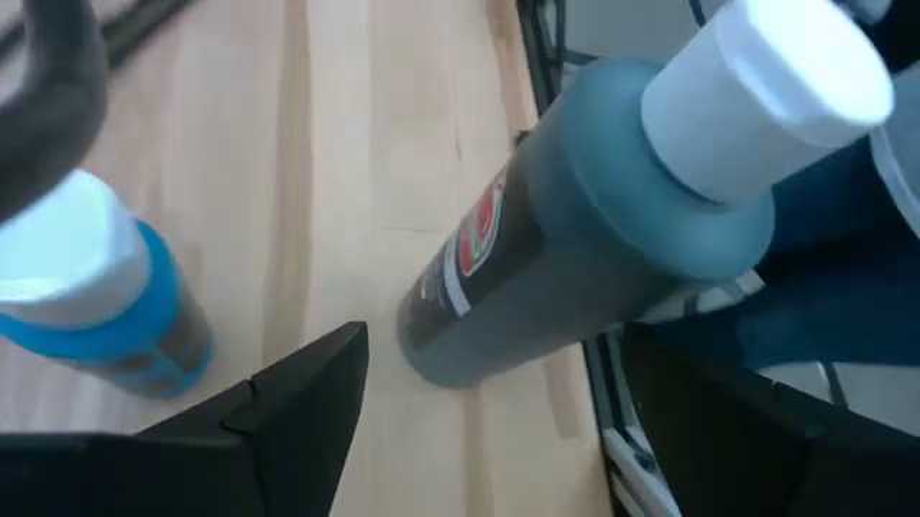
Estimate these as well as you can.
Which way should the gripper move sideways to line up with the blue bottle near (x=99, y=293), left or right? Format: JSON
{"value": "left"}
Which way must the black frame rail near (x=620, y=430) move to be centred horizontally in the photo, right or left? Format: JSON
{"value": "left"}
which way does the blue bottle near (x=99, y=293) need to move to get to the dark bottle near (x=577, y=246)? left or right? Format: JSON
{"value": "right"}
Does moving the blue bottle near (x=99, y=293) to where the black frame rail near (x=620, y=430) is mean moving it farther from the camera or closer to the camera? Format: JSON
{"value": "farther"}
Quick one: is the dark bottle near (x=577, y=246) farther from the lens than the black frame rail near (x=620, y=430), or closer? Format: JSON
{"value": "closer"}
With this view, which vertical direction should the gripper go to line up with the black frame rail near (x=620, y=430)? Format: JSON
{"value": "down"}
